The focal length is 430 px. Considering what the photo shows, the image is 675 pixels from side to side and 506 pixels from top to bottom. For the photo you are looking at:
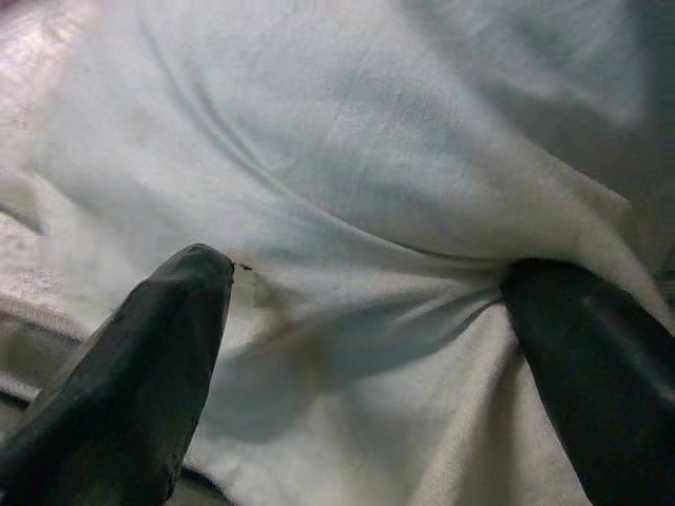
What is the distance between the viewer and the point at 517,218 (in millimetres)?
81

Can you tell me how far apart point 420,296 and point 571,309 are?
0.103 feet

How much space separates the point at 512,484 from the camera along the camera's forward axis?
0.094 meters

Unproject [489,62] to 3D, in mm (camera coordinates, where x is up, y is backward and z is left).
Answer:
(32, -72, -26)

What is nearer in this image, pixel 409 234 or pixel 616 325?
pixel 616 325

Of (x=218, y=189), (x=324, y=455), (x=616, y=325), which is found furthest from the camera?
(x=324, y=455)

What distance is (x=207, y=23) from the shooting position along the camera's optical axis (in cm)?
9.9

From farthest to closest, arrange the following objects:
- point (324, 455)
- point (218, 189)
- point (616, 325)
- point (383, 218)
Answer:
point (324, 455) → point (218, 189) → point (383, 218) → point (616, 325)

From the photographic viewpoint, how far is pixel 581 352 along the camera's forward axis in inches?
2.85

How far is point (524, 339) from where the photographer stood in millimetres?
89

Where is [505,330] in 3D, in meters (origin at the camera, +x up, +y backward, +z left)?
(-0.018, -0.094, -0.037)

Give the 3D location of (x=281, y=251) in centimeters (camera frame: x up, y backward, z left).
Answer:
(0.0, -10.2, 1.4)

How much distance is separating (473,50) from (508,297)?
52mm

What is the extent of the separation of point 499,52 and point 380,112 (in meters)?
0.022

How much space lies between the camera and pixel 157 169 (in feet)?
0.392

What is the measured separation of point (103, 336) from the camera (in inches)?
2.48

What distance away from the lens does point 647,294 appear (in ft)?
0.250

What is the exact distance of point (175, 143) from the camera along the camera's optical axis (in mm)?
115

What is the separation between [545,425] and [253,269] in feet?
0.244

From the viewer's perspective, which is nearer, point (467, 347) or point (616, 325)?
point (616, 325)

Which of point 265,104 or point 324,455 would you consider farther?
point 324,455

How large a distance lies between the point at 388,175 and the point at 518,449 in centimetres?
6.6
